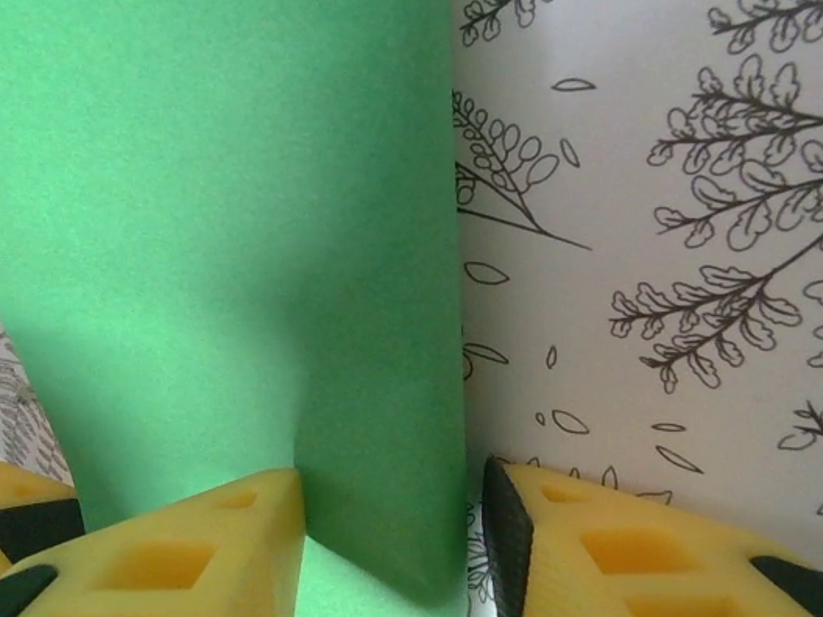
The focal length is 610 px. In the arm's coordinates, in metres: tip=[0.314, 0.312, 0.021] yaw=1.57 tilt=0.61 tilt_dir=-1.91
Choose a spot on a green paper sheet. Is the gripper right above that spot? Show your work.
Green paper sheet: at (170, 97)
Spot straight below the gripper: (398, 493)
Error right in the picture ≈ -0.027 m
Error up in the picture ≈ 0.059 m
Picture right, in the arm's axes = (cos(yaw), sin(yaw)) = (cos(1.57), sin(1.57)) = (0.001, 1.000)
Picture up, in the arm's axes = (-sin(yaw), cos(yaw)) = (-1.000, 0.001)
Move = error right × picture right + error up × picture up = -0.027 × (0.001, 1.000) + 0.059 × (-1.000, 0.001) = (-0.059, -0.027) m
New position = tip + move = (0.314, 0.312) + (-0.059, -0.027) = (0.255, 0.285) m
Distance to move = √((-0.059)² + (-0.027)²) = 0.065 m
Lined up (within 0.02 m)? 0.065 ≥ 0.02, so no
